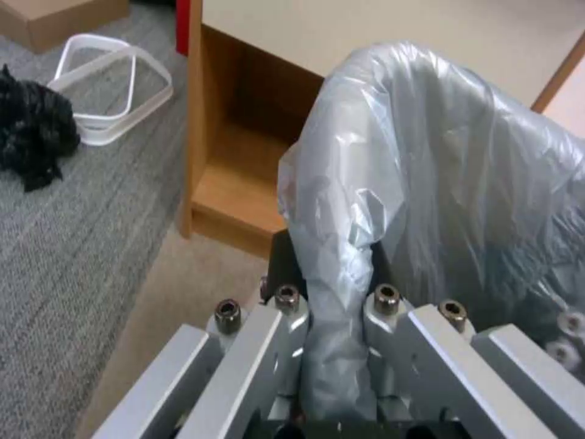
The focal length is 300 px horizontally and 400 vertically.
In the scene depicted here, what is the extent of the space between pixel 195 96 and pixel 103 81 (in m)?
0.435

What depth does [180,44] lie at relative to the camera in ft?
2.662

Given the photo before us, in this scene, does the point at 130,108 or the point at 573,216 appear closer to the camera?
the point at 573,216

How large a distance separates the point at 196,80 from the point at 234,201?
0.548 feet

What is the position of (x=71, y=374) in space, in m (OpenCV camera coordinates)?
(-0.265, 0.139, 0.355)

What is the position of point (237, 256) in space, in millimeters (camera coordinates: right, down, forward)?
(-94, 47, 512)

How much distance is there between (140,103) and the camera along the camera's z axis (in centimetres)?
65.7

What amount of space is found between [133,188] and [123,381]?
0.849 ft

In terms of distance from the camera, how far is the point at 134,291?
1.411 ft

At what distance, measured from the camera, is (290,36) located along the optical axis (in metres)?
0.311

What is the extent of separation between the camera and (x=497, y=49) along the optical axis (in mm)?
287

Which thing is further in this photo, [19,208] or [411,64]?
[19,208]

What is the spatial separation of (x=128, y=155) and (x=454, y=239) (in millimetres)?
577

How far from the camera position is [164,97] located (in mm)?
687

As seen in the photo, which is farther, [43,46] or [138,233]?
[43,46]

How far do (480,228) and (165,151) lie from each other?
57.8 centimetres

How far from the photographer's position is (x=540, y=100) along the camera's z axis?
310mm

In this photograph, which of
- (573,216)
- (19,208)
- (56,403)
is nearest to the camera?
(573,216)

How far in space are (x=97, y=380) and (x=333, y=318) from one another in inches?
15.22

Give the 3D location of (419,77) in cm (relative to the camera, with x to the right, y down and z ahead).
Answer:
(4.9, -4.1, 11.4)

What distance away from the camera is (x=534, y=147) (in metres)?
0.129

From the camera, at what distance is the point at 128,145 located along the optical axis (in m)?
0.577

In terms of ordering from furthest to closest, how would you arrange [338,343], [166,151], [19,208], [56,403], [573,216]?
[166,151] > [19,208] > [56,403] > [573,216] > [338,343]
